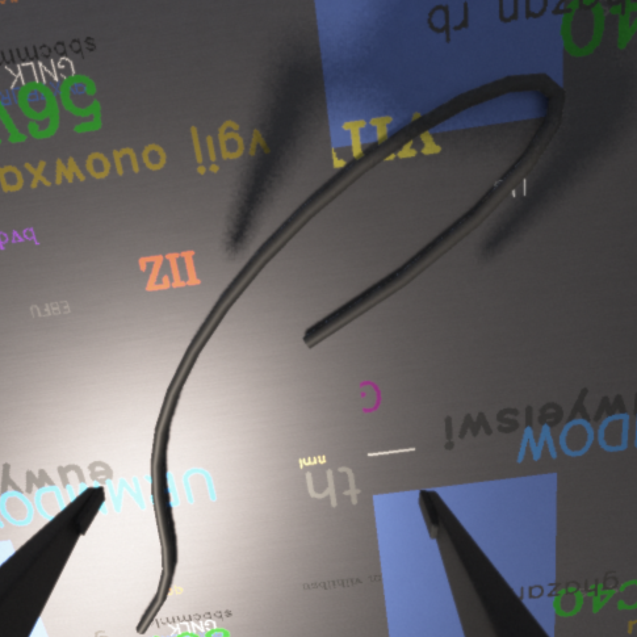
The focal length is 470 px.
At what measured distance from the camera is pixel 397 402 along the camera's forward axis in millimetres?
207

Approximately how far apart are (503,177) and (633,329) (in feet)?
0.287

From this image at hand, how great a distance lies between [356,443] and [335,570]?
7.2 cm

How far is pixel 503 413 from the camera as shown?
21.0 cm

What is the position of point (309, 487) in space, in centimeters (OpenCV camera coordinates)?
(-0.4, 7.9, 21.9)

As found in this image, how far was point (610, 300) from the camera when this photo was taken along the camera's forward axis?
19.7cm

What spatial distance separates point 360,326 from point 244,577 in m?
0.142

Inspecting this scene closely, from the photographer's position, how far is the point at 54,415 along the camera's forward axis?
204 millimetres

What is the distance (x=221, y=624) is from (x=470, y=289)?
0.688ft

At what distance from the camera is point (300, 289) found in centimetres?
19.1

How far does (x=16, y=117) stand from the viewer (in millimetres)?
169

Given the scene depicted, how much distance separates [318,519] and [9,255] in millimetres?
178

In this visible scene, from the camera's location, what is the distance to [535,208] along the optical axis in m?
0.185

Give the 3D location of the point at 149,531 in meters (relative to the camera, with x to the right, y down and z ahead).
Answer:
(-0.082, 0.102, 0.223)

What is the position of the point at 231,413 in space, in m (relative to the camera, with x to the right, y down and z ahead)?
(-0.038, 0.042, 0.206)

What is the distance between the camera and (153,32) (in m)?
0.162

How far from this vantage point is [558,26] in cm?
16.7
